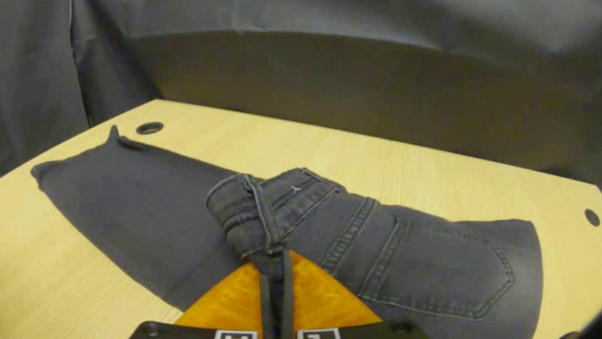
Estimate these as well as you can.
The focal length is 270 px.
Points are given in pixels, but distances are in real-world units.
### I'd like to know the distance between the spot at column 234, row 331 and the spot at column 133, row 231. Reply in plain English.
Somewhere around 20.3 centimeters.

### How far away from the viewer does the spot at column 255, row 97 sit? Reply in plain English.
About 50.2 centimeters.

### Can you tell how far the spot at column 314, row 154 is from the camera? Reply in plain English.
42.1 centimeters.

